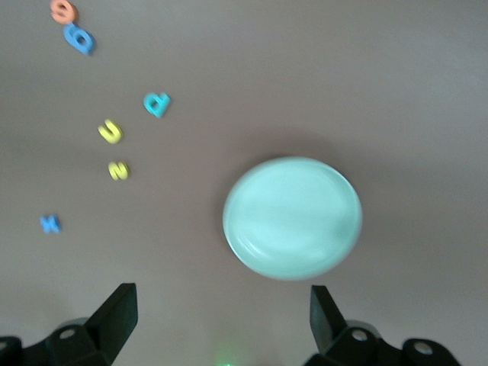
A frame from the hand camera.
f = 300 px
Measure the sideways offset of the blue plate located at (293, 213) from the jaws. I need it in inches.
3.4 right
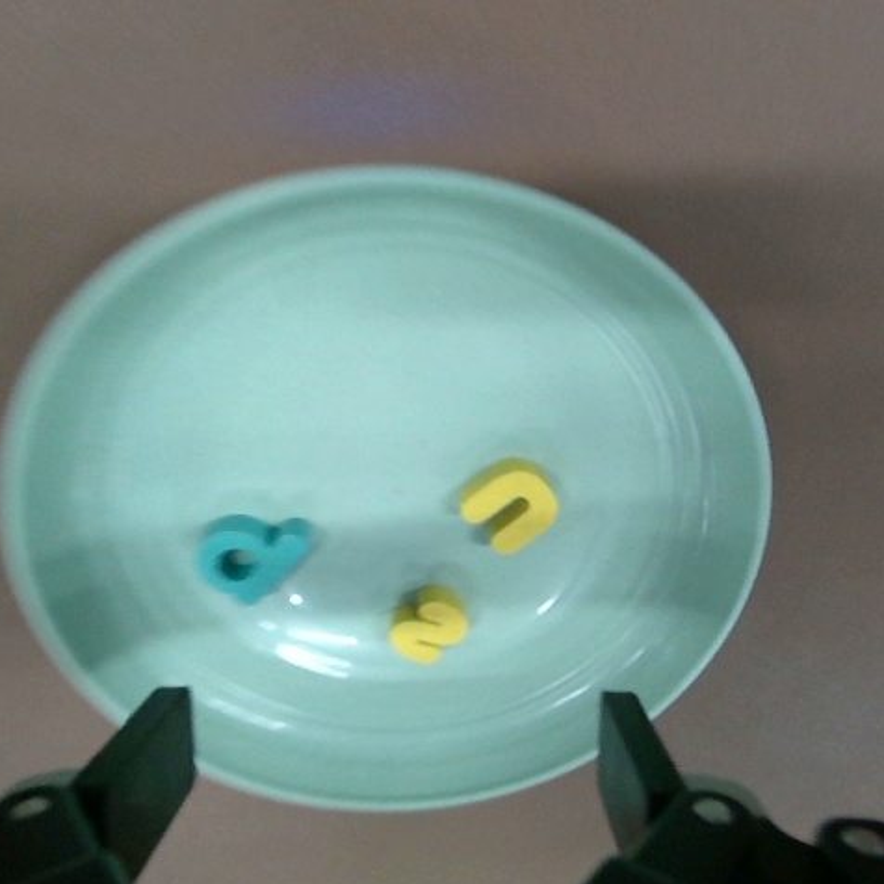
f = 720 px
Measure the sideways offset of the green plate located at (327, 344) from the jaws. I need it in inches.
0.8 left
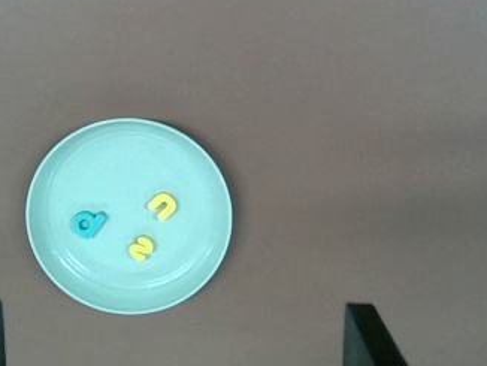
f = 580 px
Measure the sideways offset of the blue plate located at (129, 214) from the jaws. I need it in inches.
2.9 left
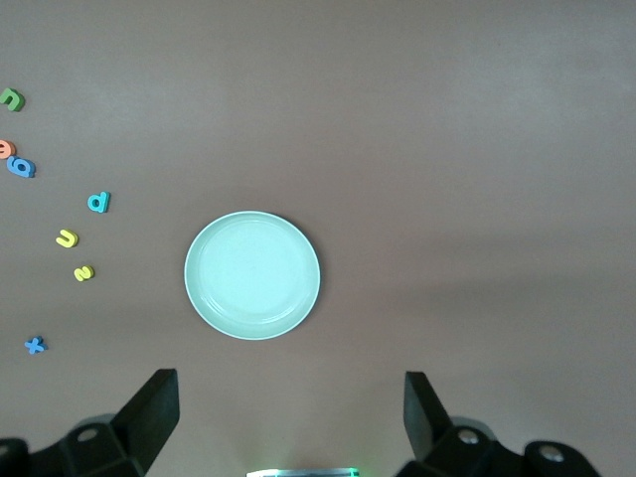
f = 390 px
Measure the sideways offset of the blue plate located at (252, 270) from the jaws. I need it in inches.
3.4 left
